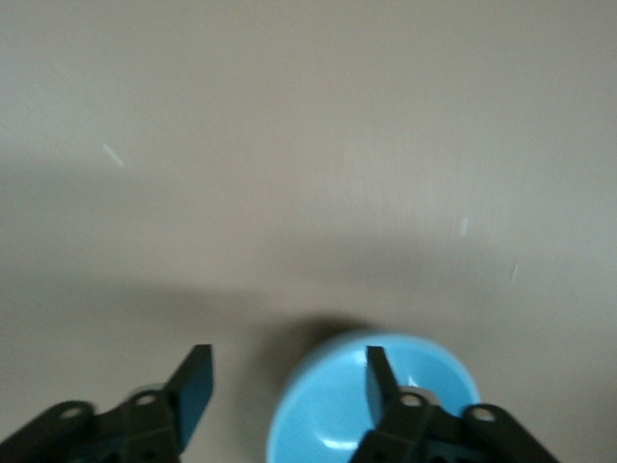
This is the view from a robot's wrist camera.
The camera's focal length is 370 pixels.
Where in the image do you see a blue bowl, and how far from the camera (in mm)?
(336, 424), 265 mm
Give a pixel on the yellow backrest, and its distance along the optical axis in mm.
Can't see any yellow backrest
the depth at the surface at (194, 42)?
219 mm
